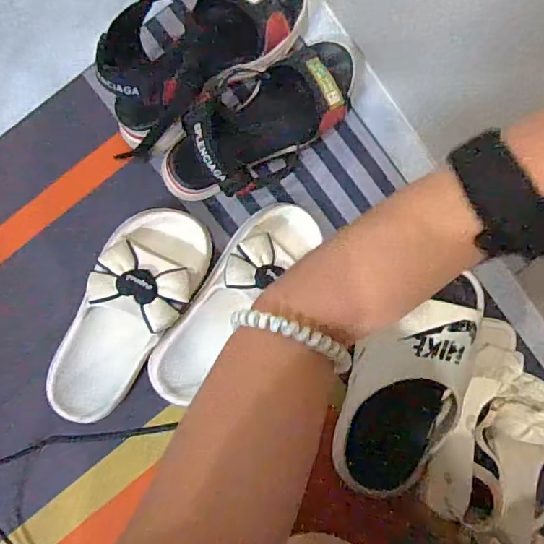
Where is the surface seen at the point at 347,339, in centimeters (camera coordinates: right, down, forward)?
(3.9, 3.5, 26.5)

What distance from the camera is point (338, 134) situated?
0.551m

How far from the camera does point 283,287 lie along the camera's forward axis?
276mm

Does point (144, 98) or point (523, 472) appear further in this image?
point (523, 472)

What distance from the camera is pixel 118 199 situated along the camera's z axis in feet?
1.634

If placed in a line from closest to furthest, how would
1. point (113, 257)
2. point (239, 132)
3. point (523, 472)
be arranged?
point (113, 257)
point (239, 132)
point (523, 472)

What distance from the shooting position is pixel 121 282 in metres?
0.452

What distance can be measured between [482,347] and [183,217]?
35.4cm

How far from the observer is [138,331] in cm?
48.5

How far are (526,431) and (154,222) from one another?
1.530ft

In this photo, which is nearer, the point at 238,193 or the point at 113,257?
the point at 113,257

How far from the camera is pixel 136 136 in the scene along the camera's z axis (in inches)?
18.62

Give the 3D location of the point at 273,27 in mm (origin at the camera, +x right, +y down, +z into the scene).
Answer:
(0, -235, 468)

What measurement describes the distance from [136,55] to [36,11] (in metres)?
0.148

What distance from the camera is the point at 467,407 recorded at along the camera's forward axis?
573 mm

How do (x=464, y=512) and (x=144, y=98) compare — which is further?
(x=464, y=512)

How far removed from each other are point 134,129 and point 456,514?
52.2cm

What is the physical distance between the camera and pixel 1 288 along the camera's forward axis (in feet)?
1.535

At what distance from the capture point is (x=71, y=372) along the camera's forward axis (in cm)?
47.4

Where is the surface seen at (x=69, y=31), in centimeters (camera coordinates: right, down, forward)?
(-22.8, -27.1, 52.5)

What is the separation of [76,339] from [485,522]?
469 millimetres

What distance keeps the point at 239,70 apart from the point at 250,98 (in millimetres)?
30

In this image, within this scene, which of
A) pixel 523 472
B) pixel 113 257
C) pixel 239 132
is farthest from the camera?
pixel 523 472
